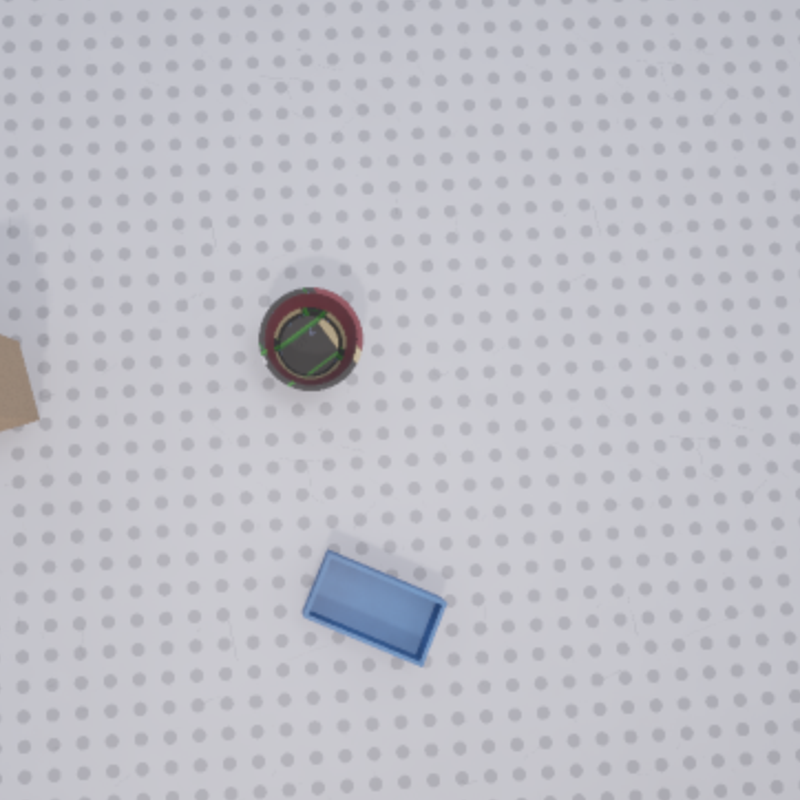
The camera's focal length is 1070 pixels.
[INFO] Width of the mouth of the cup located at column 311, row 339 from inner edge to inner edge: 5.6 centimetres
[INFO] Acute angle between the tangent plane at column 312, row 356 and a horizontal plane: 0 deg
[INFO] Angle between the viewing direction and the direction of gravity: 7 deg
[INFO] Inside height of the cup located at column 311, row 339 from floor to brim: 3.9 centimetres
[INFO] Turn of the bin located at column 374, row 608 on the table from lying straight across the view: 22 deg
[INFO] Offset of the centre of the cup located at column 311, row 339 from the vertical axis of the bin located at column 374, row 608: 16.6 centimetres
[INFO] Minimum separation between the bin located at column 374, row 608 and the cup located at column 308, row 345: 9.8 centimetres
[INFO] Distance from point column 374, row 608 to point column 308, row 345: 16.9 centimetres
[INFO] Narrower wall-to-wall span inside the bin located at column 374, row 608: 3.6 centimetres
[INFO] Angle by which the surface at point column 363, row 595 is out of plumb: 90 deg
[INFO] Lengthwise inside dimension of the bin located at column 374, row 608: 7.2 centimetres
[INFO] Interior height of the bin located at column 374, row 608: 2.3 centimetres
